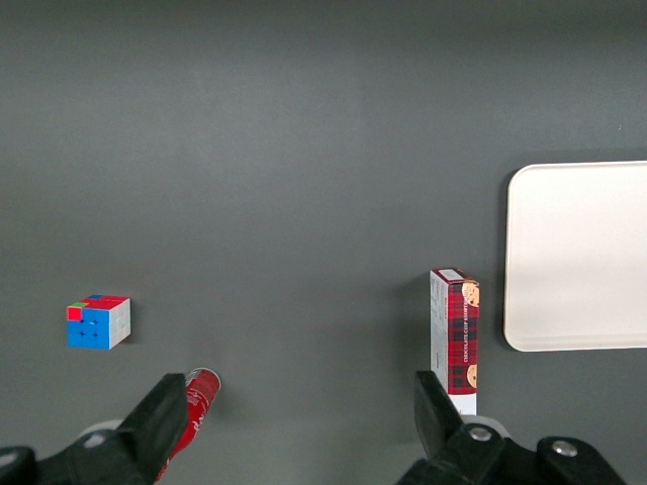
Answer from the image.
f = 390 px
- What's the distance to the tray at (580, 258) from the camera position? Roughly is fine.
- 55 cm
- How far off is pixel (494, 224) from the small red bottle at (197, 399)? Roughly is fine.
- 46 cm
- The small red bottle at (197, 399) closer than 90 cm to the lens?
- Yes
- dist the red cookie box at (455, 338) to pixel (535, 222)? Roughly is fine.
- 21 cm
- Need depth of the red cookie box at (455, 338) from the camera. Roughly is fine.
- 48 cm
